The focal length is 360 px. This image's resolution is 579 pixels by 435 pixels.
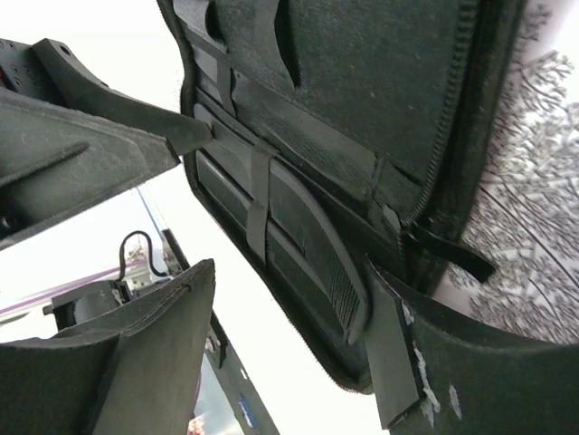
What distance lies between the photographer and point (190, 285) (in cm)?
11.2

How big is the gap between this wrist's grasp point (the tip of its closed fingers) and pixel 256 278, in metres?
0.124

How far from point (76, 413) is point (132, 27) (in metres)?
0.420

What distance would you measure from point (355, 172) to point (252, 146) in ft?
0.268

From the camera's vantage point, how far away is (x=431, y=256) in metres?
0.117

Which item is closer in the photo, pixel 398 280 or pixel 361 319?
pixel 398 280

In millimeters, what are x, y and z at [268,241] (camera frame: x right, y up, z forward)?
(-13, -12, 211)

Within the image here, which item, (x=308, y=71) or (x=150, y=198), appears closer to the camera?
(x=308, y=71)

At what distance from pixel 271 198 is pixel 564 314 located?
13.5 centimetres

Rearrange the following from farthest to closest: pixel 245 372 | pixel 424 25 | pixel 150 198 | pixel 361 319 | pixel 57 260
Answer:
pixel 57 260 > pixel 150 198 > pixel 245 372 > pixel 361 319 > pixel 424 25

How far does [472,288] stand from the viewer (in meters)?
0.117

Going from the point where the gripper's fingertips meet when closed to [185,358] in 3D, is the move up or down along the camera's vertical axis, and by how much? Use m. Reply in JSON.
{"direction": "down", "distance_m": 0.022}

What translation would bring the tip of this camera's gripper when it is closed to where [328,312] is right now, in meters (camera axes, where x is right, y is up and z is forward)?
(0.021, -0.025, 0.026)

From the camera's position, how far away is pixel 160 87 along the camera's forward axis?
0.348m

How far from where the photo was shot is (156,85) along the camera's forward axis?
35.5cm

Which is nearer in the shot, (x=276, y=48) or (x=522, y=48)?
(x=522, y=48)

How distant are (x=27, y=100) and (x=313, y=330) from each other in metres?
0.166

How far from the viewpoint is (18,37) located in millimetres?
442

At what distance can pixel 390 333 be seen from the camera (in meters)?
0.102

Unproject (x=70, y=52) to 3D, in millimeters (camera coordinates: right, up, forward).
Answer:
(-147, 113, 234)

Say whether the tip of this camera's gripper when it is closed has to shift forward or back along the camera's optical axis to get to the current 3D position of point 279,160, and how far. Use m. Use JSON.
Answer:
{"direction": "forward", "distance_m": 0.029}

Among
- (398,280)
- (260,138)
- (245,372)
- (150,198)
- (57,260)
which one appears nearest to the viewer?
(398,280)

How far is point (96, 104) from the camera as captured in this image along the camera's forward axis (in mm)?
229

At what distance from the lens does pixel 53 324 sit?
1.232 ft

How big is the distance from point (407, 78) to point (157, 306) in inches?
3.45

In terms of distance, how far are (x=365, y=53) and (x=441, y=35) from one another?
25 mm

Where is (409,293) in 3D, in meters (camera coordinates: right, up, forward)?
(0.035, -0.021, 0.103)
